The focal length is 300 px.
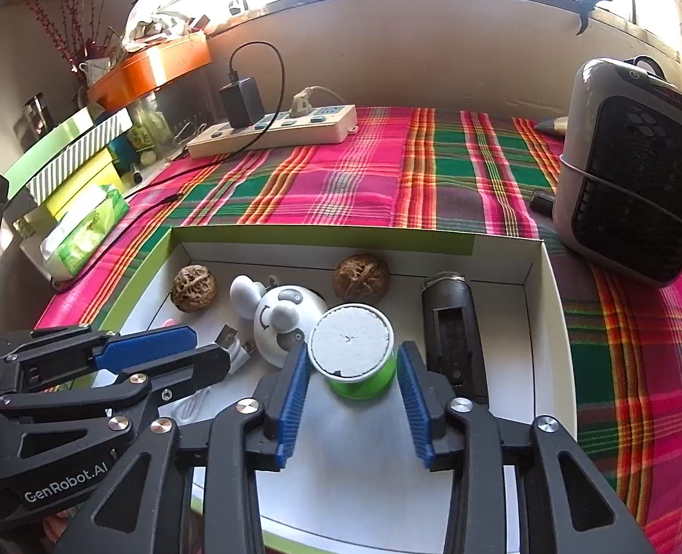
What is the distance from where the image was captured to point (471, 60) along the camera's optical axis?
33.0cm

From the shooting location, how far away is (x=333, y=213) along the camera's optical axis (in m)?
0.220

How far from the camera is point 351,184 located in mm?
246

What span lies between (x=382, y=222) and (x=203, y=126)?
0.512 m

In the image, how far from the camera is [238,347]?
0.145 m

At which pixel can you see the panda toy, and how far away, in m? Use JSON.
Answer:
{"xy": [281, 321], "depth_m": 0.134}

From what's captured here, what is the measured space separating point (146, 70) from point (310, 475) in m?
0.566

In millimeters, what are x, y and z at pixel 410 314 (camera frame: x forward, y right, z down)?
(150, 36, 20)

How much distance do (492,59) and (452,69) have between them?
0.071 meters

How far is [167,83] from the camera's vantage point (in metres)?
0.374

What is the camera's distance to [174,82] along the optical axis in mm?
393

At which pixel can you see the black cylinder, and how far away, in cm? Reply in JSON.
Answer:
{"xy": [454, 333], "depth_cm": 11.6}

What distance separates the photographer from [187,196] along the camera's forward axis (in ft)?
0.985

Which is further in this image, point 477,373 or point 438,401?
point 477,373

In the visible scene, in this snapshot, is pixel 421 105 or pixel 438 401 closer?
pixel 438 401

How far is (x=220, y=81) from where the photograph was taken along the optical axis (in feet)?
1.543

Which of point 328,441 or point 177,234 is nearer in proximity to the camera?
point 328,441

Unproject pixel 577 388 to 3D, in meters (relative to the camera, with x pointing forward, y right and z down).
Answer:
(0.104, 0.116, 0.056)

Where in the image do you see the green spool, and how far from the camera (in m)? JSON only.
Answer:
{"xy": [353, 349], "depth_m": 0.110}

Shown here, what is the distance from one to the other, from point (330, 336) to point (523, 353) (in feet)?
0.313
